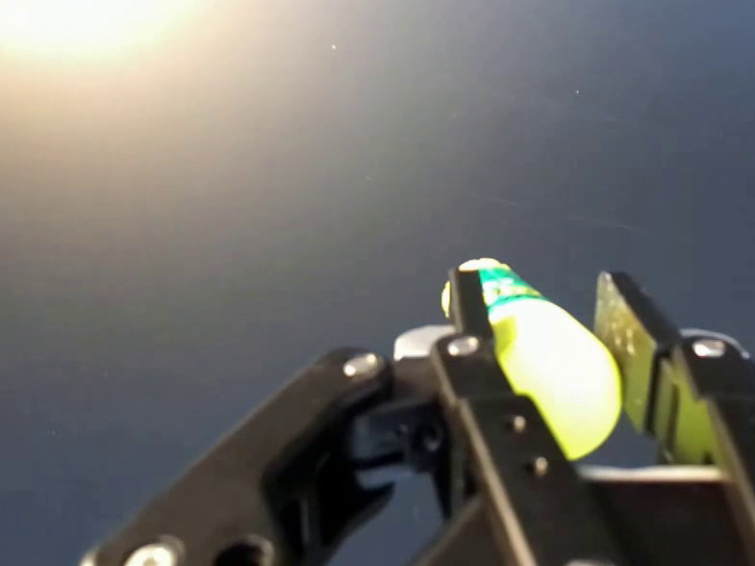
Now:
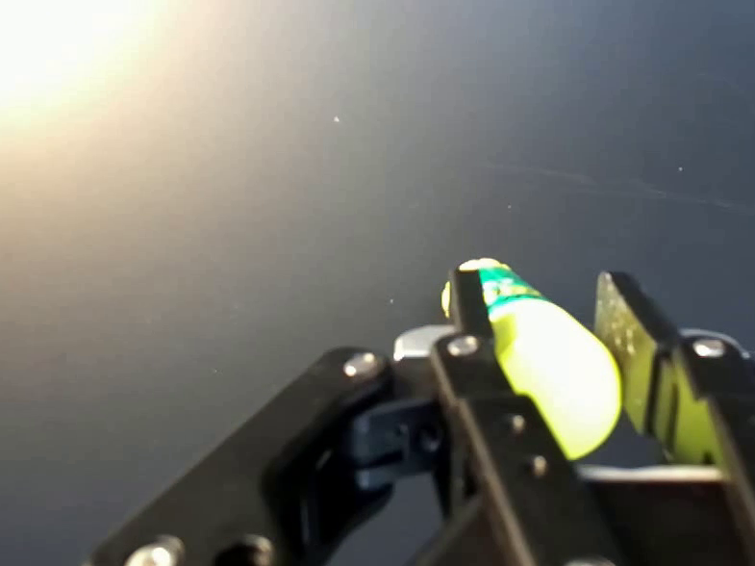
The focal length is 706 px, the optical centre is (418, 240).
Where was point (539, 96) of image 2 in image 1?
[478, 32]
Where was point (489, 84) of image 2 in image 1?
[443, 21]
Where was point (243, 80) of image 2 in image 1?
[269, 12]
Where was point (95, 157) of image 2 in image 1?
[166, 63]
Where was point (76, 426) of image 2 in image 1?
[151, 250]
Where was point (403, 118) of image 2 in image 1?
[381, 44]
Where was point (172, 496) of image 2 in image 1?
on the gripper
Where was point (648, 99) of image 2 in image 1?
[557, 37]
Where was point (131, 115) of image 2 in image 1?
[190, 34]
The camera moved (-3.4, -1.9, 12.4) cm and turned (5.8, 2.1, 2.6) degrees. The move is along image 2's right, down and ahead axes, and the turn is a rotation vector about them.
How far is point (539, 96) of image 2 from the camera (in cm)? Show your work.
In image 1: (478, 32)
Lens distortion: small
Corrected for the turn = (478, 32) rotated by (-5.8, -2.1, -2.6) degrees = (443, 106)
Parallax in x = 443 - 539 = -96 px
Pixels from centre = 443 - 418 = 25 px
Depth = (focal length * move right - pixels from centre * move ahead) / parallax = (706 * (-3.4) - 25 * 12.4) / (-96) = (-2400.4 - 310) / (-96) = -2710.4 / (-96) = 28.2 cm
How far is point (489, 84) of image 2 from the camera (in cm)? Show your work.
In image 1: (443, 21)
Lens distortion: small
Corrected for the turn = (443, 21) rotated by (-5.8, -2.1, -2.6) degrees = (409, 97)
Parallax in x = 409 - 489 = -80 px
Pixels from centre = 409 - 418 = -9 px
Depth = (focal length * move right - pixels from centre * move ahead) / parallax = (706 * (-3.4) - (-9) * 12.4) / (-80) = (-2400.4 - (-111.6)) / (-80) = -2288.8 / (-80) = 28.6 cm
